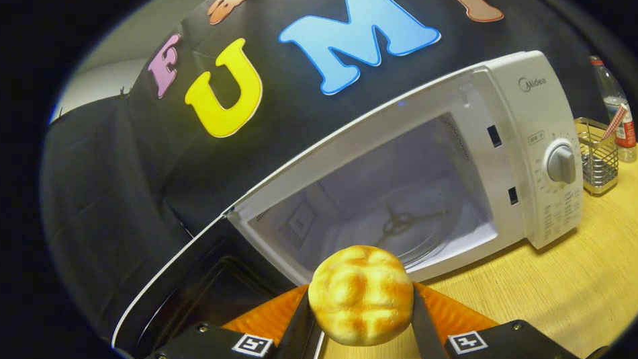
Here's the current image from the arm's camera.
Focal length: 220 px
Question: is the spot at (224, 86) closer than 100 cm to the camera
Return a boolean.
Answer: true

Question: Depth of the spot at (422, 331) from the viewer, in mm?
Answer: 71

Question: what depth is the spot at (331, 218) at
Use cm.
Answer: 49.0

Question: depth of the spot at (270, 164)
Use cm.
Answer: 64.0

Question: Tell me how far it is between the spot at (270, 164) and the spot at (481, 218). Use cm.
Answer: 55.6

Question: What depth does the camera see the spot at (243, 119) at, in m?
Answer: 0.616

